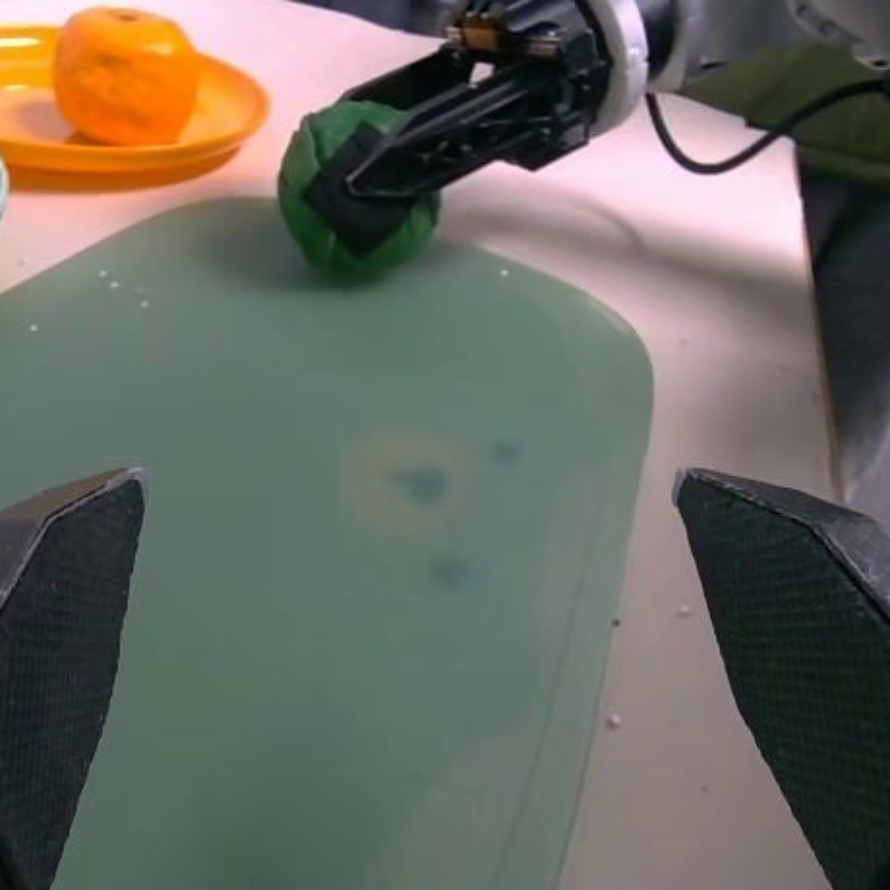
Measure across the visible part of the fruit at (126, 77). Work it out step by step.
Physical span ≈ 6.4 cm
Edges: (55, 65), (196, 89)
Span in the image = √((196 - 55)² + (89 - 65)²) = 143 px
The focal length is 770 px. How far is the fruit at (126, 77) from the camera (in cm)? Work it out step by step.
Depth = focal length · physical span / span in the image = 770 · 6.4 / 143 = 34.5 cm
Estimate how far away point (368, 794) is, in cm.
14.0
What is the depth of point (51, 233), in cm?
29.5
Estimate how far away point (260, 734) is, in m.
0.146
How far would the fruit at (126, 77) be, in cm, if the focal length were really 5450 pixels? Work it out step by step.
Depth = focal length · physical span / span in the image = 5450 · 6.4 / 143 = 243.9 cm
